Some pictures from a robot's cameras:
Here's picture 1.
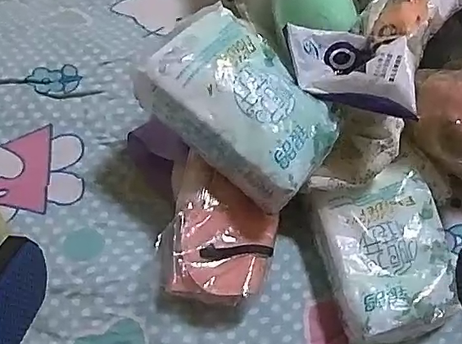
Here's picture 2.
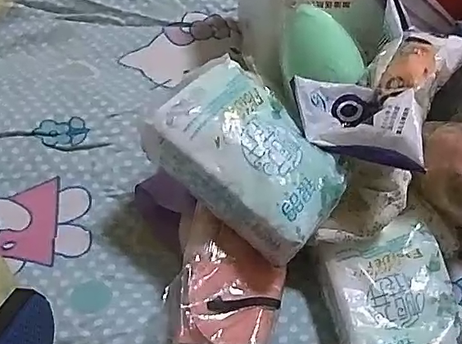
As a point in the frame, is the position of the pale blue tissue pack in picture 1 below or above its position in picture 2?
Above.

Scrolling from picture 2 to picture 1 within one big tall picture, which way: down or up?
Down.

